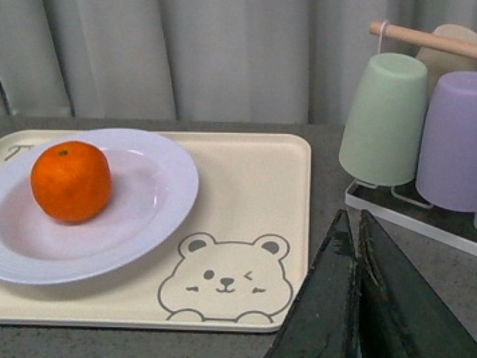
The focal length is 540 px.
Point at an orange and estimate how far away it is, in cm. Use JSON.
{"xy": [70, 176], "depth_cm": 49.8}
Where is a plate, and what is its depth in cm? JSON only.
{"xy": [10, 240], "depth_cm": 48.7}
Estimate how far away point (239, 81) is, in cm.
67.4
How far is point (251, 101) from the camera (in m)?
0.69
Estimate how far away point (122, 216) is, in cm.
53.8
